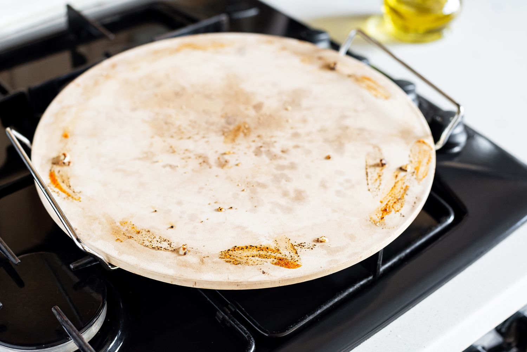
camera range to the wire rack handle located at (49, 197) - 56 cm
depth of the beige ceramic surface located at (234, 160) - 65 cm
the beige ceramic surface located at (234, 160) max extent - 34 cm
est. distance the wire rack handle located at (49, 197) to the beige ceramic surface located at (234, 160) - 16 cm
